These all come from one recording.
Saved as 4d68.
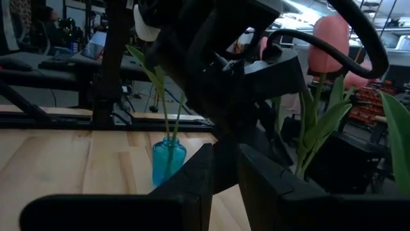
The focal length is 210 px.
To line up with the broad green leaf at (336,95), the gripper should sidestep right.
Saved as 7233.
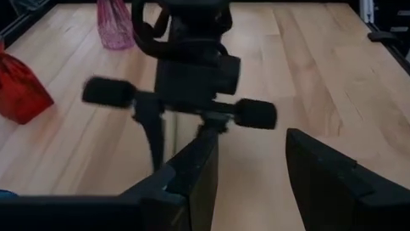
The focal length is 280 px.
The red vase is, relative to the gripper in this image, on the left.
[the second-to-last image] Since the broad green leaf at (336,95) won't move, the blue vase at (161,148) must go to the right in the image to meet it.
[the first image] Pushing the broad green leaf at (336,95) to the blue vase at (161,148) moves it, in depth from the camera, farther
